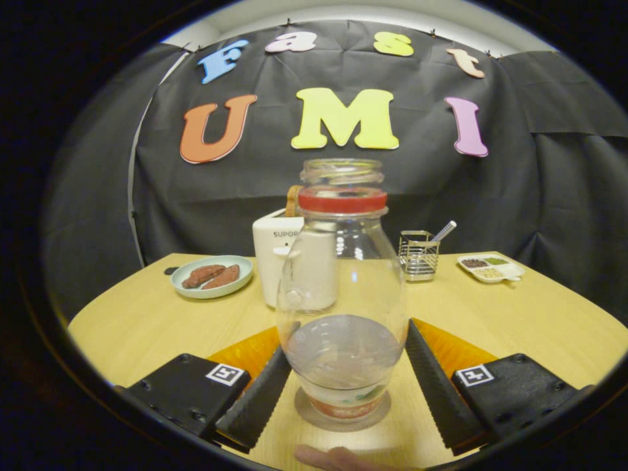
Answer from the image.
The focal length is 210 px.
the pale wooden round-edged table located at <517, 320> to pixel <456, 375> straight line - 324mm.
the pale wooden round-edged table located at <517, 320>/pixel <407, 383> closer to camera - Pixel <407, 383>.
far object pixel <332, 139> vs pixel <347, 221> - Pixel <332, 139>.
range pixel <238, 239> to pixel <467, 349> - 716mm.
